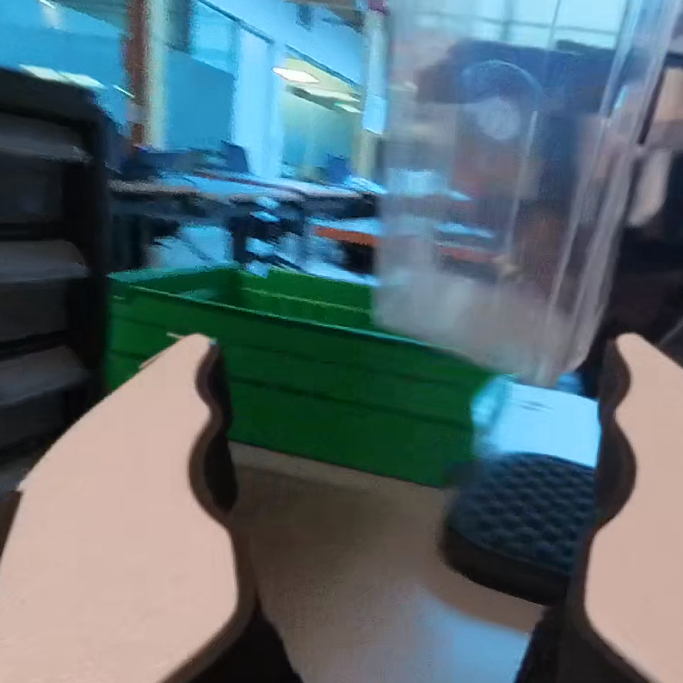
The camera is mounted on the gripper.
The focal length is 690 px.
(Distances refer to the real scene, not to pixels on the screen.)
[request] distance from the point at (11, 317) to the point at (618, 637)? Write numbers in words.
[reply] twenty-eight centimetres
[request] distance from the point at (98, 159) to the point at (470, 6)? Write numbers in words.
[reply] twenty-two centimetres
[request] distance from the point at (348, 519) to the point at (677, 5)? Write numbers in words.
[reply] thirty-four centimetres
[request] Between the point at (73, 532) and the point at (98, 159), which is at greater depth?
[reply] the point at (98, 159)
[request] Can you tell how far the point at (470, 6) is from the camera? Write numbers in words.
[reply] thirteen centimetres
